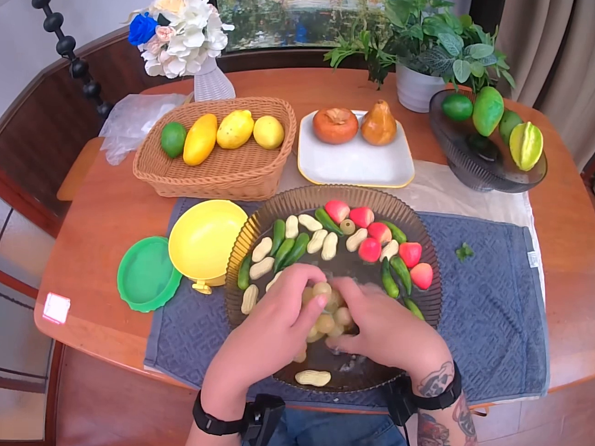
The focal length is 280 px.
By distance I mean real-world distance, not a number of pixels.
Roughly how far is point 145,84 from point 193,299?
1.023m

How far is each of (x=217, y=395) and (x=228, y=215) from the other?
10.62 inches

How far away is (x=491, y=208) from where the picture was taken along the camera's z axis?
44.7 centimetres

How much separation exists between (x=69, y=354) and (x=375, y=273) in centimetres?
145.5

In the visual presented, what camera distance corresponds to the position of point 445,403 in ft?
0.717

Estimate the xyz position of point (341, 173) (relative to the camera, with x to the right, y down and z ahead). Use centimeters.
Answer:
(7.9, -8.8, 49.2)

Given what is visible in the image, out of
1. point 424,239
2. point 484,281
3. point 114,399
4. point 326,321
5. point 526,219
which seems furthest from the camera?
point 114,399

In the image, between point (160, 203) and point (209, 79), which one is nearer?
point (160, 203)

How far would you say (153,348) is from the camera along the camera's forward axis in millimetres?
363

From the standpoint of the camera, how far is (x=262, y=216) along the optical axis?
0.381 m

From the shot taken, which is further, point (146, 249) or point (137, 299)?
point (146, 249)

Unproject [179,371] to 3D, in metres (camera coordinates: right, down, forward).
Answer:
(-0.174, 0.219, 0.350)

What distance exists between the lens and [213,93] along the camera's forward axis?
1.977 feet

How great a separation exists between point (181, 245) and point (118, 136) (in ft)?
1.323

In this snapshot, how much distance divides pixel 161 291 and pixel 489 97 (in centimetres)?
70.5

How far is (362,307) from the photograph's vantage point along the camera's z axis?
29.2cm

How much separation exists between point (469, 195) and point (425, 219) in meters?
0.123

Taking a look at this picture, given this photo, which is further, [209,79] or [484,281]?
[209,79]

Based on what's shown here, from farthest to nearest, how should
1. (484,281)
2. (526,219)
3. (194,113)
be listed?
1. (194,113)
2. (526,219)
3. (484,281)

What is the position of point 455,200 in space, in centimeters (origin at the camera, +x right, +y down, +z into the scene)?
(29.0, -4.8, 46.2)

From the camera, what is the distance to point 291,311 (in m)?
0.264

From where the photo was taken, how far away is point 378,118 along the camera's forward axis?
0.471m

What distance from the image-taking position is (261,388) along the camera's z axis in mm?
334
